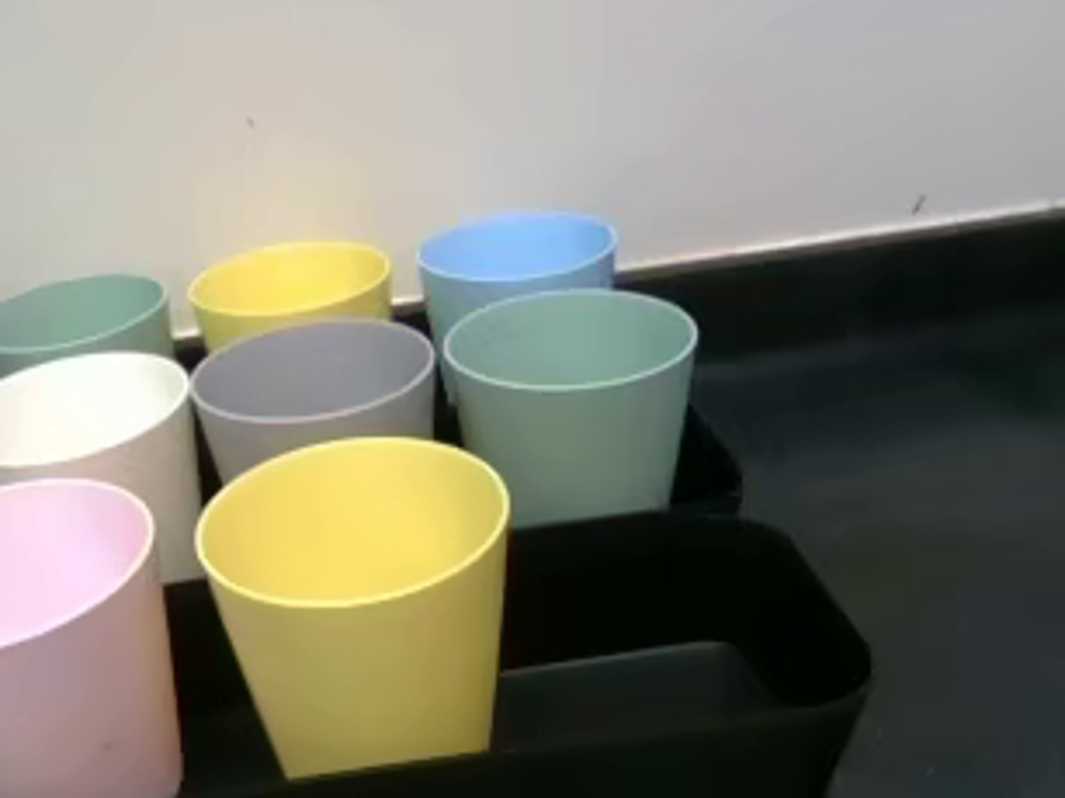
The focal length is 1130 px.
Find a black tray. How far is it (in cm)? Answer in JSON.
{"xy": [685, 650], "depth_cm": 33.6}
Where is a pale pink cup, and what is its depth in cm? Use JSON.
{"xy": [5, 595], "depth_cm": 29.7}
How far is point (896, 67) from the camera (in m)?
0.455
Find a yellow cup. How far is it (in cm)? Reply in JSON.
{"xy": [352, 539], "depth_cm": 29.3}
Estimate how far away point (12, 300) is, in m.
0.411
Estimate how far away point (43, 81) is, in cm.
42.0
